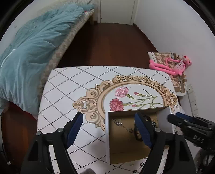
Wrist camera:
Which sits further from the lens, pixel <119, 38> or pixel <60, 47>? pixel <119, 38>
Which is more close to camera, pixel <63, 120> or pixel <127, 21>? pixel <63, 120>
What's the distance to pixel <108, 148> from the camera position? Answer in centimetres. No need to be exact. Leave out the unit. 14
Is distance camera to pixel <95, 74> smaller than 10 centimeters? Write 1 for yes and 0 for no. 0
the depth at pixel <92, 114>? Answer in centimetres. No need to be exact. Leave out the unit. 24
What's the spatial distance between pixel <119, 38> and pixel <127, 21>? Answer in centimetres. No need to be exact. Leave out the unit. 102
